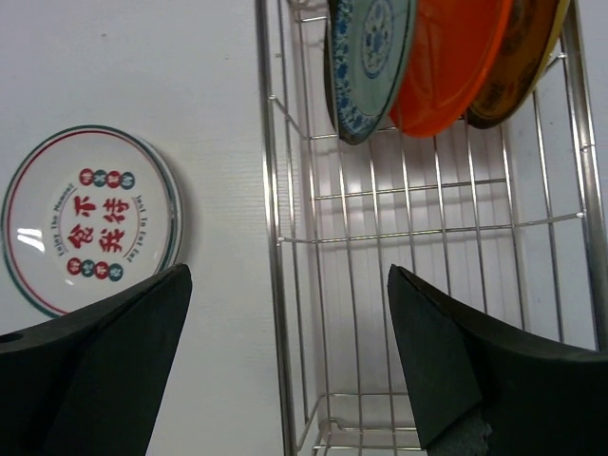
(1) Measuring sideways from the dish rack at (490, 213), which edge of the frame, left or right, could a ruler reach in the shortest distance?
Solution: right
(2) To centre the cream plate at (91, 225) in view, should the wrist camera pan left or right?
Solution: left
(3) To centre the dish rack at (490, 213) by extending the frame, which side should I extend, right or left?
Solution: right
